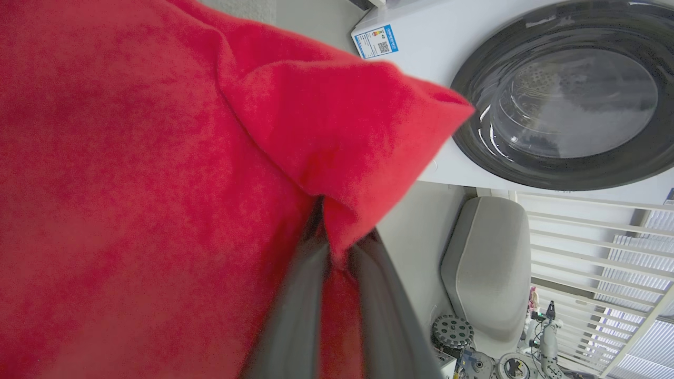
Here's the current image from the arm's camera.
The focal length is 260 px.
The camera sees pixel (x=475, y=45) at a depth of 47.6 centimeters.
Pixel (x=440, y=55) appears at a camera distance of 52.7 centimeters.
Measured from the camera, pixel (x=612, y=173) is 49.1 centimeters away.
